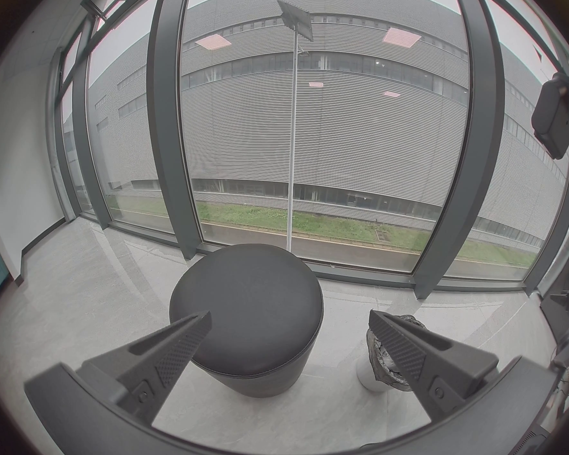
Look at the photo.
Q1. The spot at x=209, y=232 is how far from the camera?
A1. 104.6 centimeters.

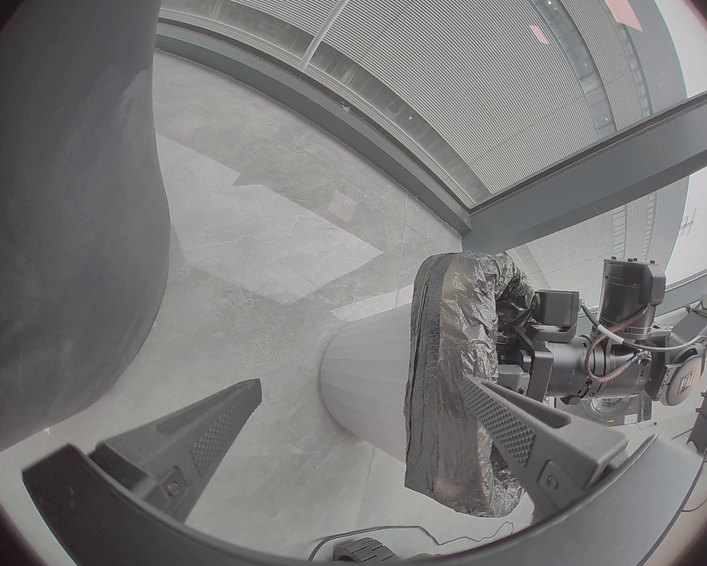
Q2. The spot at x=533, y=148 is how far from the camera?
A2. 38.7 centimeters.

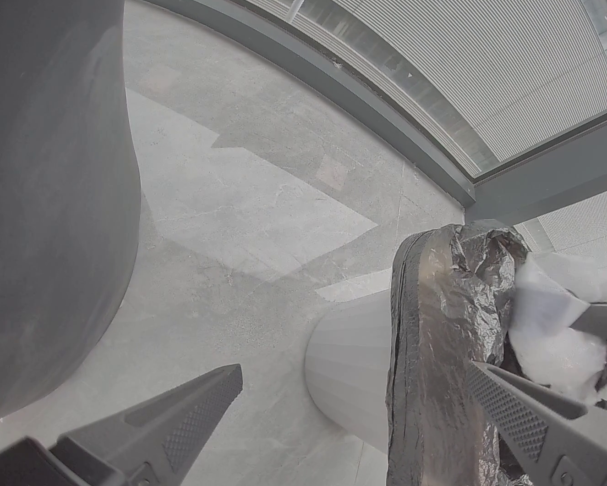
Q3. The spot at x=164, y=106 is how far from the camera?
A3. 30.4 centimeters.

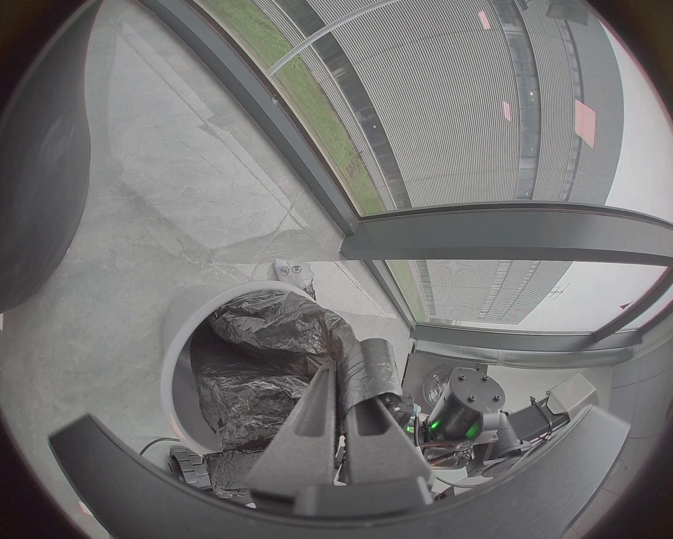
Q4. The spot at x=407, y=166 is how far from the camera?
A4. 45.8 centimeters.

